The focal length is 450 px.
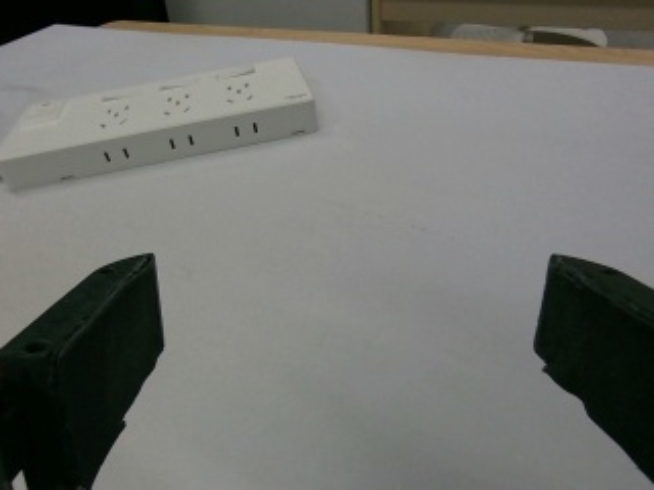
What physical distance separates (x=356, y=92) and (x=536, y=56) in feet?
0.649

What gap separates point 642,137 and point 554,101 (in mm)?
64

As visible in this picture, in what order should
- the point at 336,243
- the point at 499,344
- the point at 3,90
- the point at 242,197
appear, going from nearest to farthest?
the point at 499,344
the point at 336,243
the point at 242,197
the point at 3,90

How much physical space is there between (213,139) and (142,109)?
6.1 cm

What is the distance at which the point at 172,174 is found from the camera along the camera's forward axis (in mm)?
285

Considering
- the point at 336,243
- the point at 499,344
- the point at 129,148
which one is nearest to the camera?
the point at 499,344

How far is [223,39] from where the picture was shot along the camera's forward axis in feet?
1.597

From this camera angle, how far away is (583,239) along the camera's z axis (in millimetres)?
208

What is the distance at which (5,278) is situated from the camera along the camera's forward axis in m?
0.223

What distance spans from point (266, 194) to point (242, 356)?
0.109 meters

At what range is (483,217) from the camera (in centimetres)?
22.6

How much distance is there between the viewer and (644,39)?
121.8 cm

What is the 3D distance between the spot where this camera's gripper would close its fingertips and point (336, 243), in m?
0.109

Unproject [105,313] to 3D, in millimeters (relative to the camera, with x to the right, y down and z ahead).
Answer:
(-37, 11, 72)

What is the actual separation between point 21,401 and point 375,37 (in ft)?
1.714

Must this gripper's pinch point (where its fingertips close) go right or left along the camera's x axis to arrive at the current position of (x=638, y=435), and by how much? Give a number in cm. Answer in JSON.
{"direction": "right", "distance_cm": 4.7}

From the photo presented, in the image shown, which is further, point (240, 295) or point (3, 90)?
point (3, 90)

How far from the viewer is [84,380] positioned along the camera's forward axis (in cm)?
6.6

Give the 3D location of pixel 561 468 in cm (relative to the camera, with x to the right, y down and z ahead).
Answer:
(7.1, 6.8, 13.7)

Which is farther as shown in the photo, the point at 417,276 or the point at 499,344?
the point at 417,276

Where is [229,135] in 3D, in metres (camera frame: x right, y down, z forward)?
(-0.065, -0.073, 0.296)

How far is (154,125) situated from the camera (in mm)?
285

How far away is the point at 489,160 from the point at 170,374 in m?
0.207

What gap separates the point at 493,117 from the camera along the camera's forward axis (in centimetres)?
30.2

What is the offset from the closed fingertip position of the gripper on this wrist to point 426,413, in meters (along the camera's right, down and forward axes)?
(0.030, 0.051, 0.040)

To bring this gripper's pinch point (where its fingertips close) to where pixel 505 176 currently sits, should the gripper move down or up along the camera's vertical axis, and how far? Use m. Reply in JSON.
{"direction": "up", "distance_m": 0.044}
